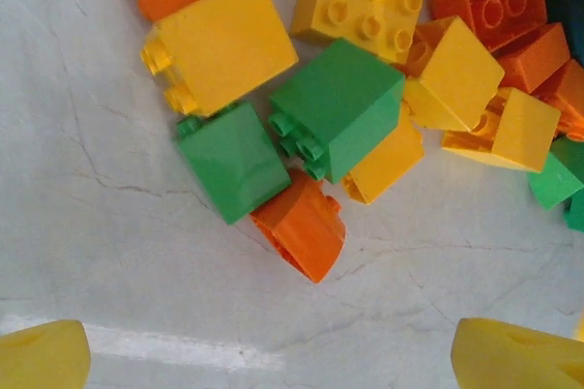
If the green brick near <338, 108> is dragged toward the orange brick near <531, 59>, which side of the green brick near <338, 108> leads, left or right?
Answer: right
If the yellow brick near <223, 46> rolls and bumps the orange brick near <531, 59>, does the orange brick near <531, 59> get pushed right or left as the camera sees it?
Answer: right
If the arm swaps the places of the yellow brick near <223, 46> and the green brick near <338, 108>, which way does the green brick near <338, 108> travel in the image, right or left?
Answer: left
